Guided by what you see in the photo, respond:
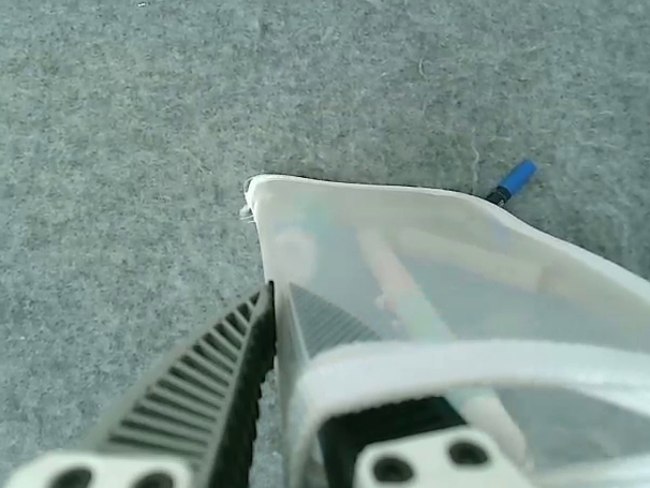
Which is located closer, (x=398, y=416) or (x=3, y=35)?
(x=398, y=416)

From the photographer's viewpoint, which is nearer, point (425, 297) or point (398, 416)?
point (398, 416)

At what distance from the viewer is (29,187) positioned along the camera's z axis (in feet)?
0.90

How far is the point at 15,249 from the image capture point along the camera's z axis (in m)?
0.27

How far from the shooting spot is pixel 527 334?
251mm

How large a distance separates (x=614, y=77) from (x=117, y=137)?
0.29 meters

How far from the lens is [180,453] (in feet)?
0.26

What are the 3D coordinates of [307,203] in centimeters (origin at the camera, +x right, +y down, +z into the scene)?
(-1.0, -2.3, 26.8)

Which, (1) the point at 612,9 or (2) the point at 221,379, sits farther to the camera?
(1) the point at 612,9

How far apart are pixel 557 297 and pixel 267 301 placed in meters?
0.19

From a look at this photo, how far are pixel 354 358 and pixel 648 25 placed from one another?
0.32m

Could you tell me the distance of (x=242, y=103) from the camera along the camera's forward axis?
0.28m

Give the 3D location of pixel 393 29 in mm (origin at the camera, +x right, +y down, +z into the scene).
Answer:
(41, -129, 294)

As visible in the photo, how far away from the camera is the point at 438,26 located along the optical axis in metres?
0.29

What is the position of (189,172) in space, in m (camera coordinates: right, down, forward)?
(-0.077, -0.041, 0.276)

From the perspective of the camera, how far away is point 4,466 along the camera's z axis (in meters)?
0.25

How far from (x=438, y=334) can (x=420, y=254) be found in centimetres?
4.3

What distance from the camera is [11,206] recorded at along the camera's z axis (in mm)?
271

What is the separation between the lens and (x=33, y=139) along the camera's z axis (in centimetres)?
27.8

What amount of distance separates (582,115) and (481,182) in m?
0.07

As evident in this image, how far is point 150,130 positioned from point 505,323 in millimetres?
223
